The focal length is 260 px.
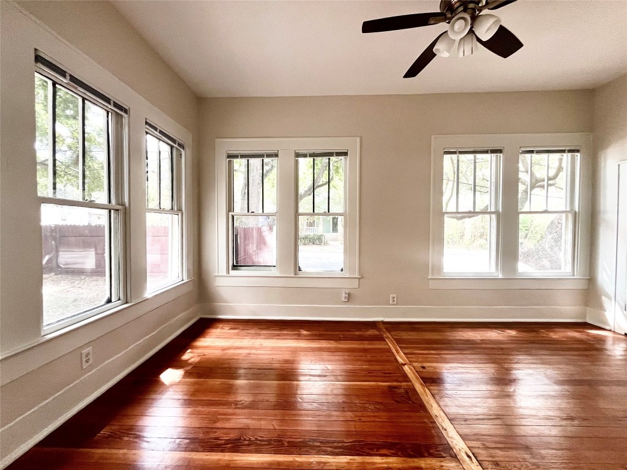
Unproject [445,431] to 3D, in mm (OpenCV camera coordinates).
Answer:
(771, 1146, 1529)

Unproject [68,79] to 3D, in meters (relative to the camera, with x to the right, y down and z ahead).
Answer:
(-1.52, -0.96, 1.62)

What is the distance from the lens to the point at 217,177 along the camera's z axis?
3439 mm

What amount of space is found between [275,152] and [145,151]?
1495mm

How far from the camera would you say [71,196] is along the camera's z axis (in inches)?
68.0

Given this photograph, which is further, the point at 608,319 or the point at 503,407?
the point at 608,319

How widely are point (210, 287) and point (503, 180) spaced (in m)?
4.03

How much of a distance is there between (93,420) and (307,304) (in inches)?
88.3

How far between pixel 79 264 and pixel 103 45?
157cm

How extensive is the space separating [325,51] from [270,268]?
99.6 inches

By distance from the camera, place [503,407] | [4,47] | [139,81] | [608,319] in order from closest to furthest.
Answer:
1. [4,47]
2. [503,407]
3. [139,81]
4. [608,319]

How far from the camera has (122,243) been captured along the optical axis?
2133mm

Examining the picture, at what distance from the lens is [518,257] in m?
3.39

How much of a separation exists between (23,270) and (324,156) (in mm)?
2896

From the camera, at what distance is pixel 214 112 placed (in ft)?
11.2

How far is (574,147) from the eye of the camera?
130 inches

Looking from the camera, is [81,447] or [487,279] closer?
[81,447]

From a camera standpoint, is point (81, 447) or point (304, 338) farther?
point (304, 338)

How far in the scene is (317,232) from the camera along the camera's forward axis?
348 cm

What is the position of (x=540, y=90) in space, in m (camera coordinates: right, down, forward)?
(2.81, -1.80, 3.25)

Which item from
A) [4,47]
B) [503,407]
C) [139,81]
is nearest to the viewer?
[4,47]

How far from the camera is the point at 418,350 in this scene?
254 centimetres

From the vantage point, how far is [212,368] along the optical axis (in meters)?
2.20
